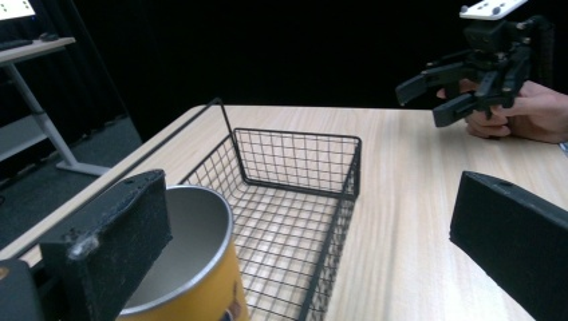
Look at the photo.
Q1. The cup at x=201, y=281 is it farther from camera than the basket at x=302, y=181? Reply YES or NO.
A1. NO

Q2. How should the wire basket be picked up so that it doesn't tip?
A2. Grip it firmly by its rim and lift it slowly, keeping it level.

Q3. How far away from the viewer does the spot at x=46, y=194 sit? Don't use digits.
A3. One hundred sixty-four centimetres

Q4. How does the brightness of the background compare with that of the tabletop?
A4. The background is very dark, while the tabletop is brightly lit.

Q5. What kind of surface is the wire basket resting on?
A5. A light wood-grain tabletop

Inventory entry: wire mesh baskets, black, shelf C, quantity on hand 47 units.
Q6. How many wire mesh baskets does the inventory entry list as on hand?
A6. The entry lists 47 units on hand.

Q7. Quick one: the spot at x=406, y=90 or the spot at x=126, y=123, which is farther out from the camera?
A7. The spot at x=126, y=123

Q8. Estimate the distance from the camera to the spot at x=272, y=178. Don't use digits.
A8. Thirty-eight centimetres

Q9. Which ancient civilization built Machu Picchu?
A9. The Inca

